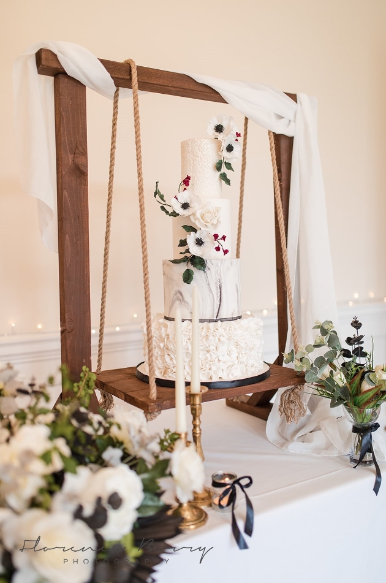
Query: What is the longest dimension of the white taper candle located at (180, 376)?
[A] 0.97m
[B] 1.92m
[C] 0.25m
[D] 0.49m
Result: [C]
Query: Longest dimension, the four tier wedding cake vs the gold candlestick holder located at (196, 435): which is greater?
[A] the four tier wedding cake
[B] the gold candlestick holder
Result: [A]
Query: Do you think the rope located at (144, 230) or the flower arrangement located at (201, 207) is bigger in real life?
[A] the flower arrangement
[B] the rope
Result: [B]
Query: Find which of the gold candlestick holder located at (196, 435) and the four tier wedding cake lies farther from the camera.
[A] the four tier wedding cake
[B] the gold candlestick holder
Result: [A]
